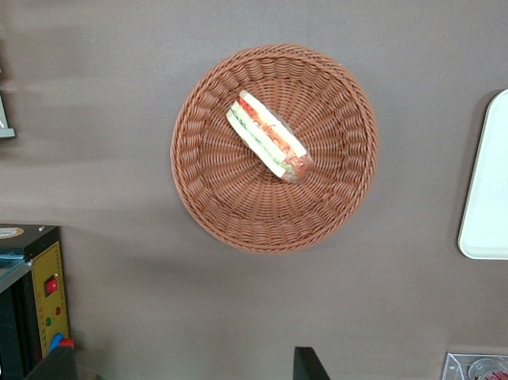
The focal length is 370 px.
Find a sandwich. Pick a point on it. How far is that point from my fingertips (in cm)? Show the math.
Where the fingertips would meet: pixel (187, 352), depth ≈ 16.3 cm
Sandwich: pixel (267, 136), depth ≈ 48.1 cm
Ahead = object depth − fingertip depth = 48.1 − 16.3 = 31.8 cm
Right of the fingertips ≈ 8.0 cm
Down from the fingertips ≈ -17.7 cm
Total distance = √(ahead² + right² + down²) = √(31.8² + 8.0² + (-17.7)²) = 37.3 cm
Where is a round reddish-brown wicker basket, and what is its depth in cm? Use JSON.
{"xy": [213, 191], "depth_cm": 59.5}
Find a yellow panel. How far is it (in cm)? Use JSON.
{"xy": [49, 296], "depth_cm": 59.6}
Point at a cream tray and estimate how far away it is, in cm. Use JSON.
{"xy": [492, 180], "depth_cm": 58.4}
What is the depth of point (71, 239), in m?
0.64
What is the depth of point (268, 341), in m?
0.68
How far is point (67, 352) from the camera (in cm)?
14.2
